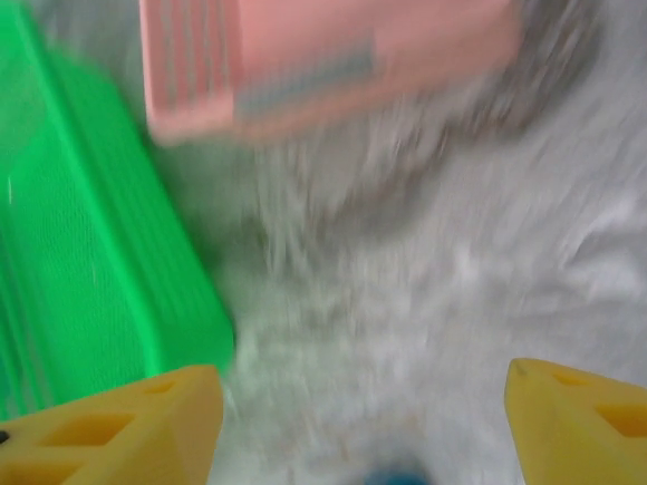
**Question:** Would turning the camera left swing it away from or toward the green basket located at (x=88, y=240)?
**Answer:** Toward

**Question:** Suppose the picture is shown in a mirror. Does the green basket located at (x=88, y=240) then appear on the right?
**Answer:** Yes

